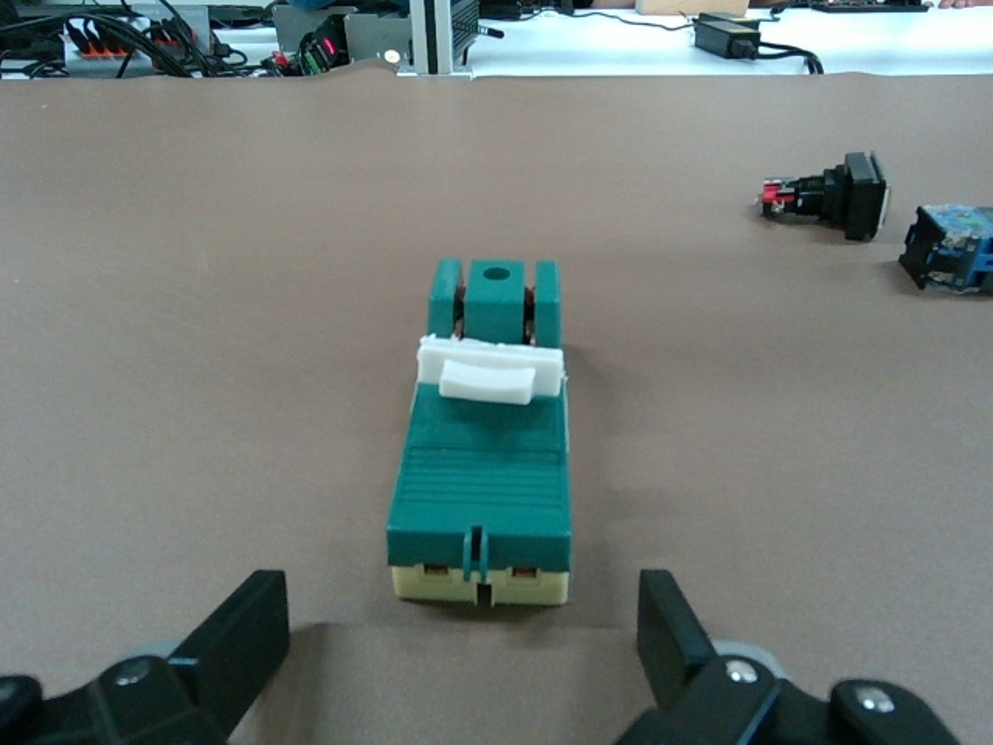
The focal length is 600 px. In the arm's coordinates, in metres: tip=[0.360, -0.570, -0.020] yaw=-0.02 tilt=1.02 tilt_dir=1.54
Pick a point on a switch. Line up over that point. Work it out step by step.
Switch: at (481, 466)
Going straight down, the gripper lands at: (463, 606)
Error right in the image ≈ 0.006 m
Error up in the image ≈ 0.014 m
Image right, in the arm's axes = (cos(yaw), sin(yaw)) = (cos(-0.02), sin(-0.02)) = (1.000, -0.020)
Image up, in the arm's axes = (-sin(yaw), cos(yaw)) = (0.020, 1.000)
Move = error right × image right + error up × image up = 0.006 × (1.000, -0.020) + 0.014 × (0.020, 1.000) = (0.006, 0.014) m
New position = tip + move = (0.360, -0.570) + (0.006, 0.014) = (0.366, -0.556) m
Distance to move = √(0.006² + 0.014²) = 0.015 m
Lined up before moving (within 0.02 m)? 0.015 < 0.02, so yes
